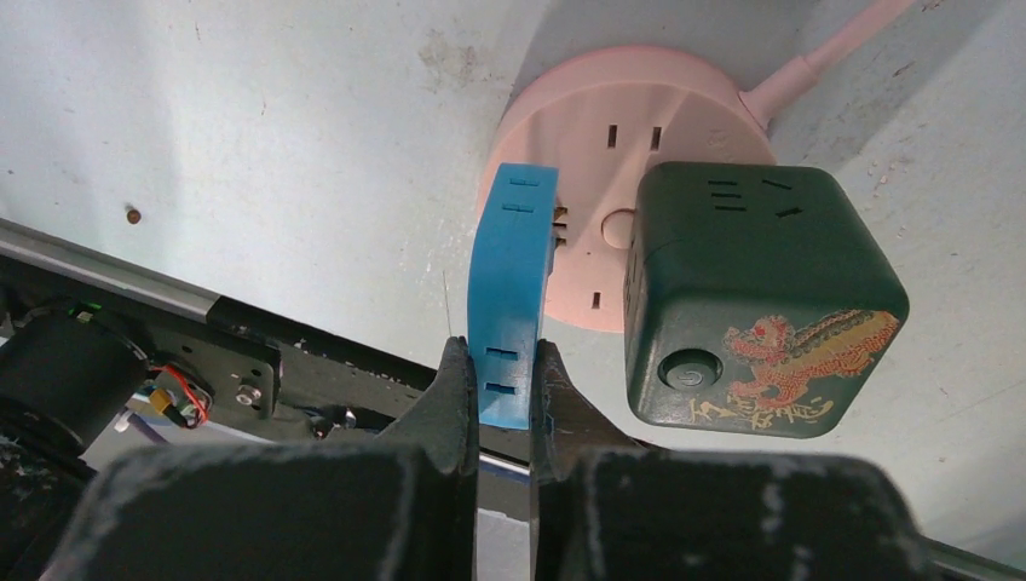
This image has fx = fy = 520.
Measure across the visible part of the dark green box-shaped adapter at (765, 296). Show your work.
True span ~ 7.4 cm
Edge pixels: (759, 433), (772, 166)
Span in the image = sqrt((772 - 759)**2 + (433 - 166)**2) = 267 px
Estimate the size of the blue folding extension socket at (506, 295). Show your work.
True span ~ 6.7 cm
Edge pixels: (488, 423), (525, 165)
Span in the image = sqrt((525 - 488)**2 + (423 - 165)**2) = 261 px
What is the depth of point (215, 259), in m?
0.257
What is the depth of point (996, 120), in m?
0.162
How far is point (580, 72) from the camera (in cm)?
15.5
